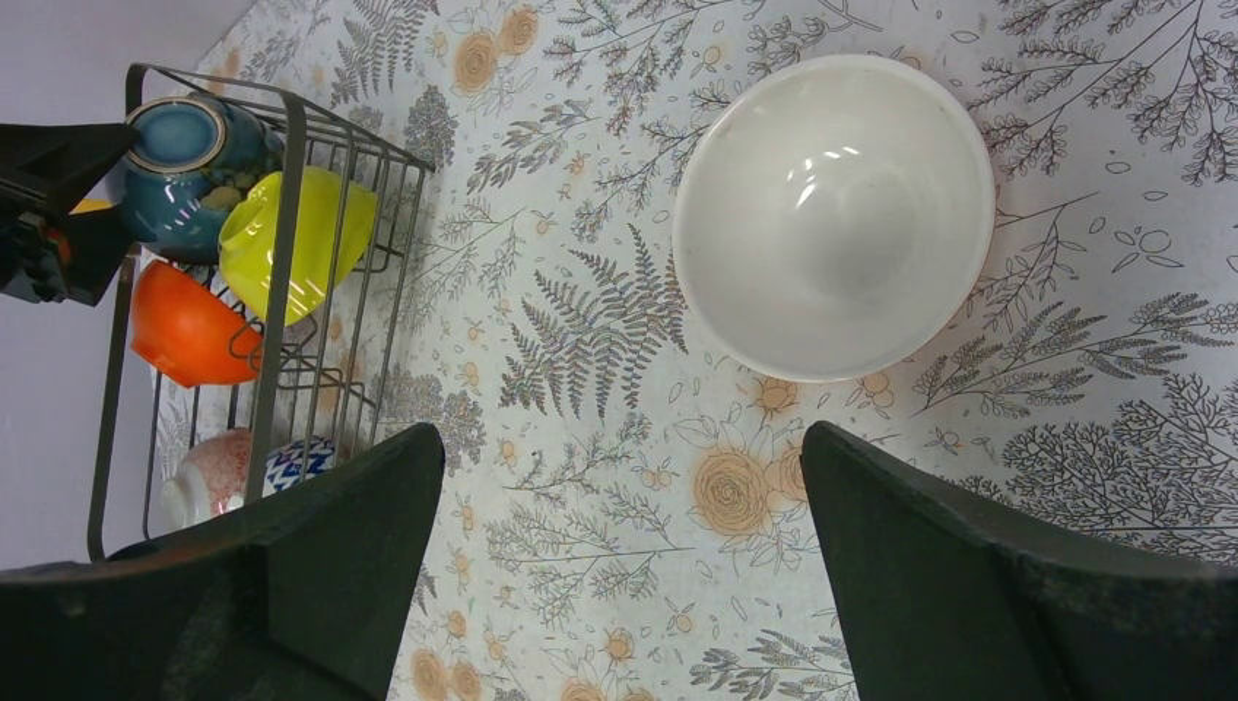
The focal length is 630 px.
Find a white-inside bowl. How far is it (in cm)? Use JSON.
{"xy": [831, 227], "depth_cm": 27.9}
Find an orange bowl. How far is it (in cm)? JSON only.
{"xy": [187, 324], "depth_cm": 43.4}
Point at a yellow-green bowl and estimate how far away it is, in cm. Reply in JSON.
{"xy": [247, 237], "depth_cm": 38.0}
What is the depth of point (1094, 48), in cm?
22.5
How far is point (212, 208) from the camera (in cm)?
41.8
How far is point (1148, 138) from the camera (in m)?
0.22
